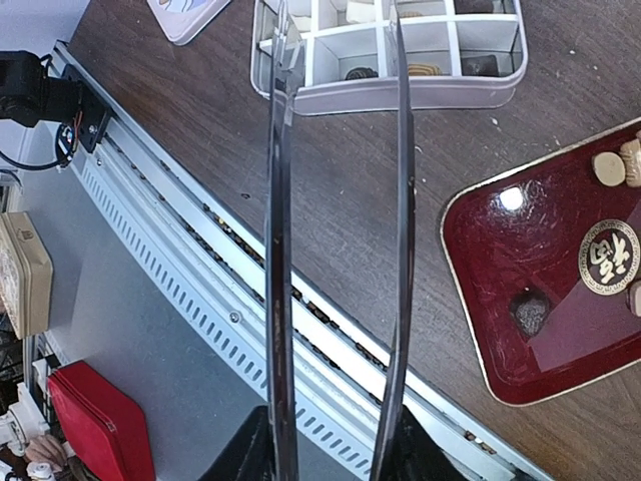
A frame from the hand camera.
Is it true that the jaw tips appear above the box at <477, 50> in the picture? No.
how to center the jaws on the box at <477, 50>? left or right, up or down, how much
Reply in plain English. 0.109 meters right and 0.130 meters up, then it's aligned.
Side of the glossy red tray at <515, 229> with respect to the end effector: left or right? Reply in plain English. Should be right.
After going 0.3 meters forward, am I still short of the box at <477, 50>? no
